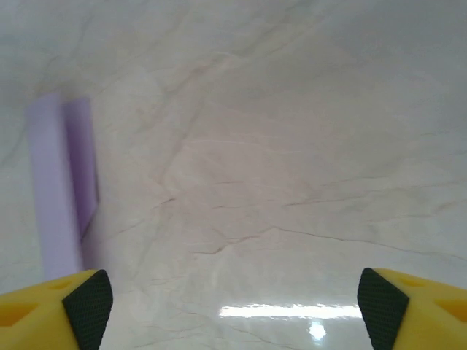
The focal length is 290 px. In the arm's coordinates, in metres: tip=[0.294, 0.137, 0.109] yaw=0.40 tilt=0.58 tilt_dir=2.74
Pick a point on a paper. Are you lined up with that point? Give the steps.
Paper: pixel (62, 182)
Where the gripper would land: (299, 222)
Gap right in the image: about -0.232 m
Gap up in the image: about 0.022 m
Image right, in the arm's axes = (cos(yaw), sin(yaw)) = (cos(0.40), sin(0.40)) = (0.921, 0.389)
Image up, in the arm's axes = (-sin(yaw), cos(yaw)) = (-0.389, 0.921)
Move = gap right * image right + gap up * image up = -0.232 * (0.921, 0.389) + 0.022 * (-0.389, 0.921) = (-0.222, -0.070) m
Goal = tip + move = (0.294, 0.137) + (-0.222, -0.070) = (0.072, 0.067) m
Length of the move = sqrt((-0.222)^2 + (-0.070)^2) = 0.233 m
Lined up (within 0.02 m)? 0.233 >= 0.02, so no
